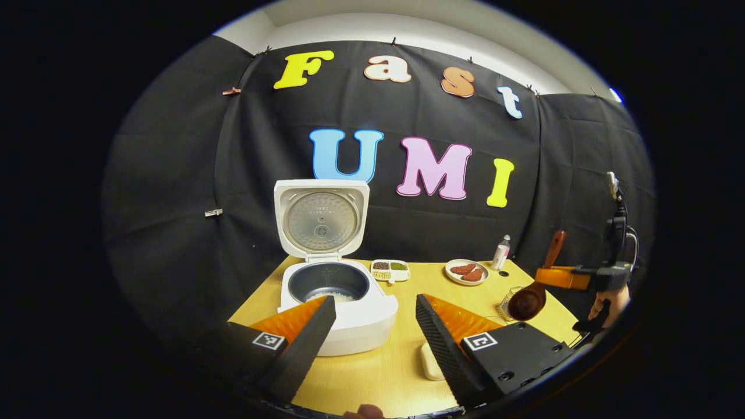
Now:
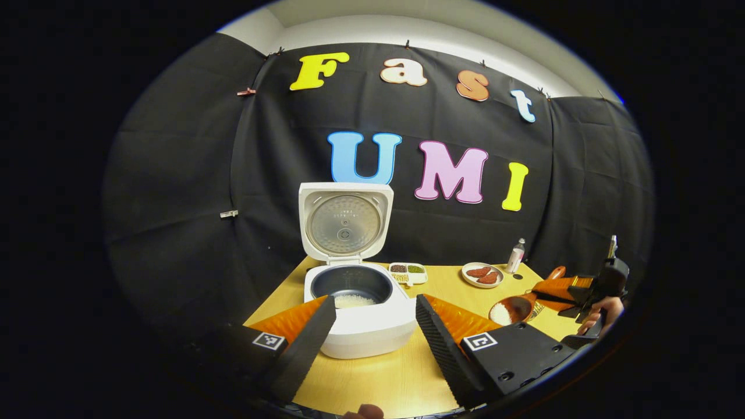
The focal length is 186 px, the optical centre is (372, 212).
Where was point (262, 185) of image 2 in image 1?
[245, 184]
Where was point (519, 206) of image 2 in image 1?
[505, 202]
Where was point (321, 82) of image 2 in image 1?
[305, 80]
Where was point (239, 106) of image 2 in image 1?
[224, 105]
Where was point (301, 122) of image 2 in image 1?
[284, 120]
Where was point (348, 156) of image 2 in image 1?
[329, 153]
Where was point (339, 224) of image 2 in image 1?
[316, 221]
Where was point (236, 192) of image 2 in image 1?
[220, 191]
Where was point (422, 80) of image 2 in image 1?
[406, 77]
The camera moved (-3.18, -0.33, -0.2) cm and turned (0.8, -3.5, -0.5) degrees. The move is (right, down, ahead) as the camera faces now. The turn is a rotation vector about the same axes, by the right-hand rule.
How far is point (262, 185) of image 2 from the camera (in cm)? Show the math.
Match in image 1: (245, 184)
Lens distortion: too large to triangulate
Depth ~ 78.4 cm
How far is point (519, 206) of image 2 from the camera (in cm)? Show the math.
Match in image 1: (505, 202)
Lens distortion: too large to triangulate
Depth ~ 79.9 cm
